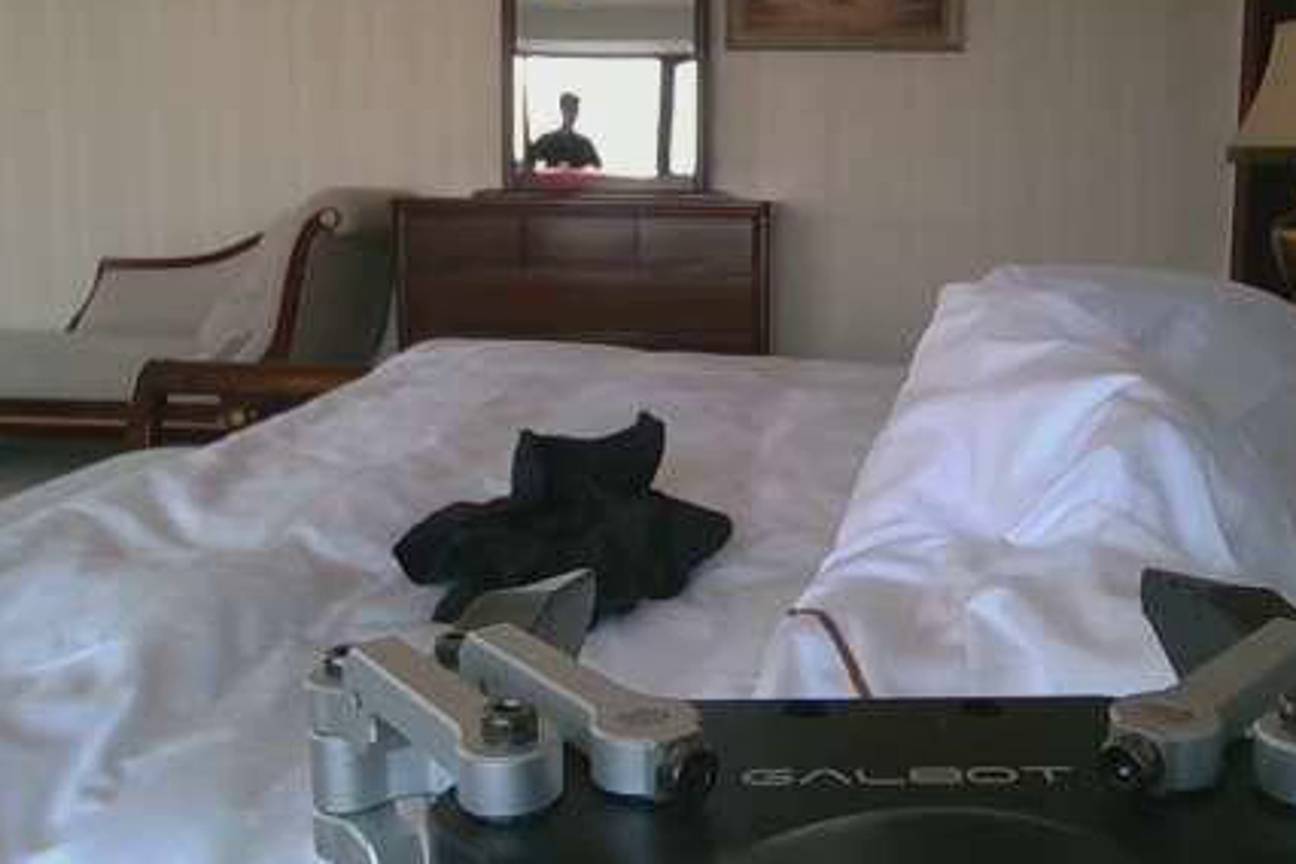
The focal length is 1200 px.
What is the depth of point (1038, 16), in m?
4.00
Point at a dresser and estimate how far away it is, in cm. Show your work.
Location: (655, 272)
Endpoints: (396, 268), (767, 274)
Size in pixels = √((767 - 396)² + (274 - 268)²) = 371 px
Real size ≈ 113.0 cm
Distance from the camera = focal length · real size / size in pixels = 1200 · 113.0 / 371 = 365.5 cm
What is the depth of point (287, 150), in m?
4.08
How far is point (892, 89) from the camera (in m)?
4.03
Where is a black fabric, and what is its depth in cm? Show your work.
Location: (579, 509)
Endpoints: (396, 553), (689, 502)
Size in pixels = √((689 - 396)² + (553 - 502)²) = 297 px
Real size ≈ 26.6 cm
Distance from the camera = focal length · real size / size in pixels = 1200 · 26.6 / 297 = 107.5 cm
